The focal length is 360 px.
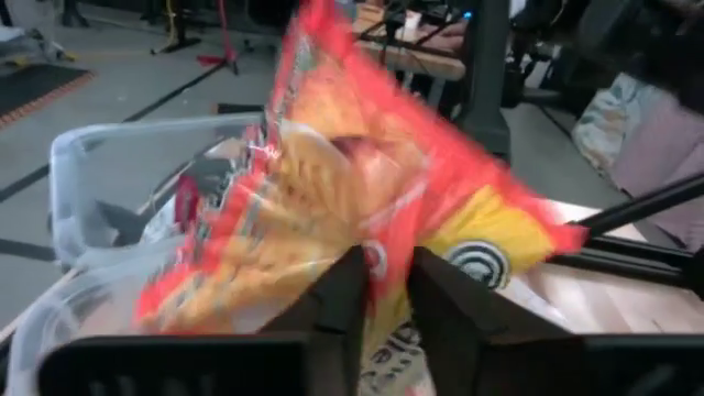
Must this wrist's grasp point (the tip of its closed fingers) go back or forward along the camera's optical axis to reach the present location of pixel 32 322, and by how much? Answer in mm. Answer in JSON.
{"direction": "forward", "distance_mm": 49}

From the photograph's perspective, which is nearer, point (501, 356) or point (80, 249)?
point (501, 356)

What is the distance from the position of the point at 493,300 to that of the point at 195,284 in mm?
101

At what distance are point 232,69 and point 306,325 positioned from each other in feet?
12.78

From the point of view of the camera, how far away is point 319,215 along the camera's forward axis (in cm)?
11.5

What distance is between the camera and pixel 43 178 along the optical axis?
1798 mm

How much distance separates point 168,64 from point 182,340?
4062mm

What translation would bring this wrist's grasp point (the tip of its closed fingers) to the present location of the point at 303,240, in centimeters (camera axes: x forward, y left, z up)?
(0.7, 2.7, 0.6)

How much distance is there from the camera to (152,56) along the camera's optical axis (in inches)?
139.05

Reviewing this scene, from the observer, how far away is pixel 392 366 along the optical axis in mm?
116

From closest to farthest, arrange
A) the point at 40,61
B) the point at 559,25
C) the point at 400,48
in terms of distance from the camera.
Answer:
1. the point at 559,25
2. the point at 400,48
3. the point at 40,61

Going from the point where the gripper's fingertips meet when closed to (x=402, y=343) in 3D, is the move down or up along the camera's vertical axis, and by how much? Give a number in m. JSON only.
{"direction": "down", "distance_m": 0.026}

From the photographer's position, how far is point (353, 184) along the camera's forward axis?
0.11 metres

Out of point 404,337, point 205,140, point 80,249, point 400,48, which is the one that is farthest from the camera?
point 400,48

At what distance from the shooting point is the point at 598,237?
1.637ft

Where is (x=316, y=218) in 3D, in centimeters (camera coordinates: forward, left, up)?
(11.6, 1.3, -0.6)

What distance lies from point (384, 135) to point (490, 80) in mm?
374

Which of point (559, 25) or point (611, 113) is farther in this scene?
point (611, 113)

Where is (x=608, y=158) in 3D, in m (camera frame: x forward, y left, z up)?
(3.076, -2.211, 0.364)

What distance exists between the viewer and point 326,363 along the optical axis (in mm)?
39

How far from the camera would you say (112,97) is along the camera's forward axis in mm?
2653

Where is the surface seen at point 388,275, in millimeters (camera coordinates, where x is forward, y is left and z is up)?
(102, -9, -21)

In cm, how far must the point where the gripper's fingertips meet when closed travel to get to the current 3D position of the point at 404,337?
2.4

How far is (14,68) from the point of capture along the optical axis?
2812 millimetres

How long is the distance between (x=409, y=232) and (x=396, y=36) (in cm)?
164.3

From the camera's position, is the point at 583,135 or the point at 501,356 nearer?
the point at 501,356

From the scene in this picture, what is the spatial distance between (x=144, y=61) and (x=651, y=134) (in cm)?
448.6
